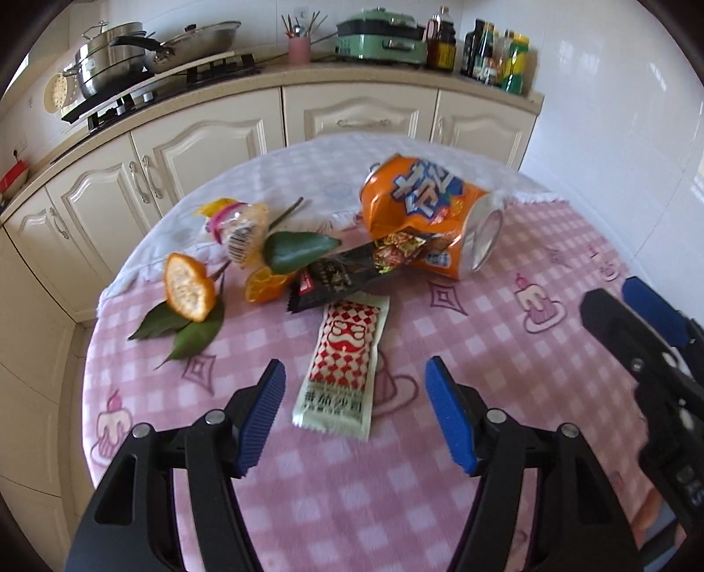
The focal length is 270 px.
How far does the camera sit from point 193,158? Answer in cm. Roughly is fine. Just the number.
54
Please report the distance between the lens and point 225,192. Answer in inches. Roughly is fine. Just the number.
10
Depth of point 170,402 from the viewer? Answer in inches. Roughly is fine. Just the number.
5
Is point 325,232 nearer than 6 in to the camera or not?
no
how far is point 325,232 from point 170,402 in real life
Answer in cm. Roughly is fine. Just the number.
16
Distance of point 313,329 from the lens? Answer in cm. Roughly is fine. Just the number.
16
